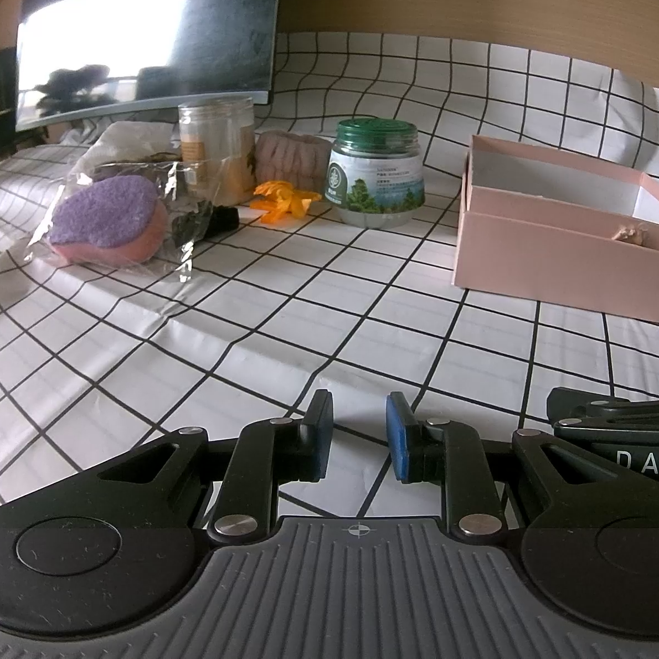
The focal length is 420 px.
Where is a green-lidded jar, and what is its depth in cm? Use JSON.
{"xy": [376, 175], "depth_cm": 31.6}
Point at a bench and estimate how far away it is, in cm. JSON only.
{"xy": [301, 299], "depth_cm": 25.5}
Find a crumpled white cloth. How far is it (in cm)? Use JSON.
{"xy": [127, 142], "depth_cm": 41.1}
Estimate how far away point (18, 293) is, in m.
0.253
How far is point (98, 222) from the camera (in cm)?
26.3
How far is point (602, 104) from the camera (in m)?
0.366
